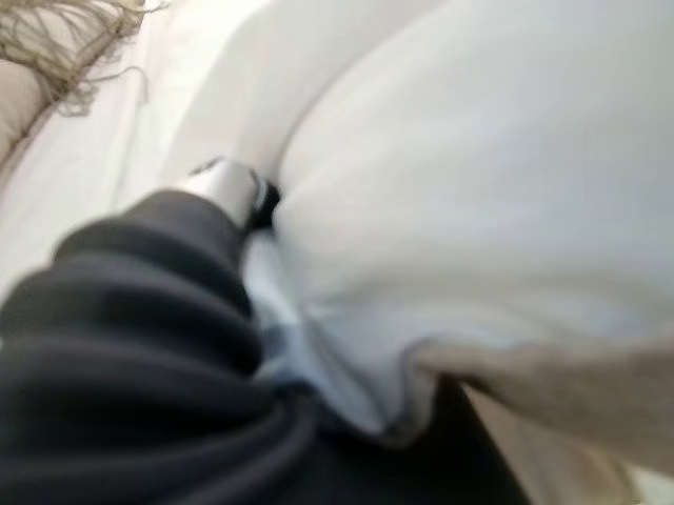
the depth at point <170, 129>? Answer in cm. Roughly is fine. 54
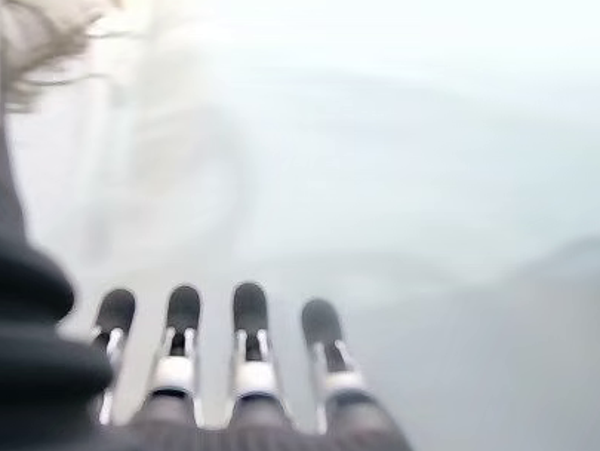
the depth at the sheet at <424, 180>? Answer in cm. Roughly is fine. 32
